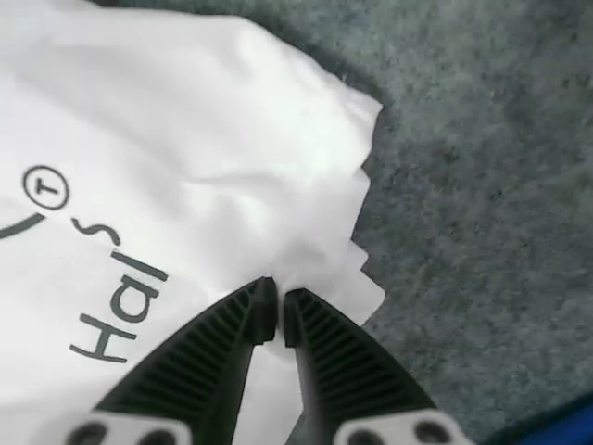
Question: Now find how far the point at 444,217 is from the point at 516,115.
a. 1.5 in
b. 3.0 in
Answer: a.

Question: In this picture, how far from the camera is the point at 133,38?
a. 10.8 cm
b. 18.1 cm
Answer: a.

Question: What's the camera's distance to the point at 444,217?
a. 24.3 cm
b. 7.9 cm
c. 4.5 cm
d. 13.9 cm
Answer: d.

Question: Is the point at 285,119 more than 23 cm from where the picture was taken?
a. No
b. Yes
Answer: a.

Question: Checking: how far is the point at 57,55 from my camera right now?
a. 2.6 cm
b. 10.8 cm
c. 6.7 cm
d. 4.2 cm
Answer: b.

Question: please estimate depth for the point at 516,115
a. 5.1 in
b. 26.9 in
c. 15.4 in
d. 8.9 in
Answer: a.

